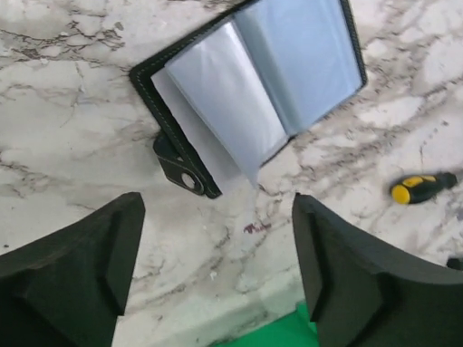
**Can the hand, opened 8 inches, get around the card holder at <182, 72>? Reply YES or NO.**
YES

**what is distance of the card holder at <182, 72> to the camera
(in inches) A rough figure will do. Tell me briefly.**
The range from the camera to the card holder at <182, 72> is 8 inches.

